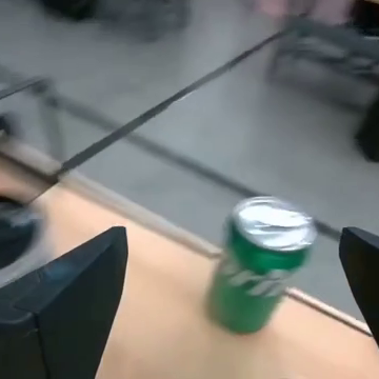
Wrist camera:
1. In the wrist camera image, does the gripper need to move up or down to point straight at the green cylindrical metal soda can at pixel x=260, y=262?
Down.
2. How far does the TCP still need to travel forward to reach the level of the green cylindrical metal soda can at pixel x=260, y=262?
About 11.4 centimeters.
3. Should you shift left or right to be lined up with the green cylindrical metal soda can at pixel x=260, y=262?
Right.
